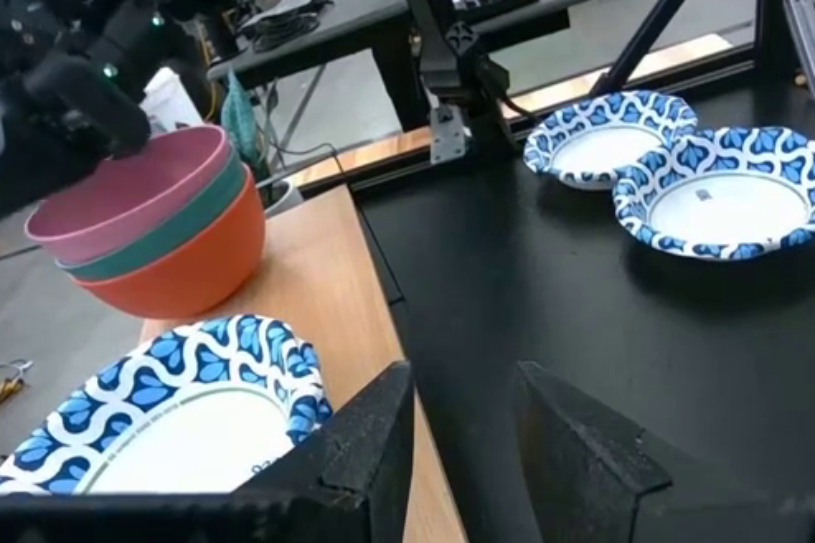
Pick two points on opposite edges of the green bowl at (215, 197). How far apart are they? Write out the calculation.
Actual size ≈ 13.1 cm
Opposite edges: (77, 278), (245, 173)
Size in pixels = √((245 − 77)² + (278 − 173)²) = 198 px
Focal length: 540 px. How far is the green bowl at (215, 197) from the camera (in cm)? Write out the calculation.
Distance from the camera = focal length × actual size / size in pixels = 540 × 13.1 / 198 = 35.7 cm
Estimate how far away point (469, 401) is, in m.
0.453
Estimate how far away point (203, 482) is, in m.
0.286
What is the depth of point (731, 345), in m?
0.407
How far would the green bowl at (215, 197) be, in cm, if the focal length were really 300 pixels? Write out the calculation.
Distance from the camera = focal length × actual size / size in pixels = 300 × 13.1 / 198 = 19.8 cm
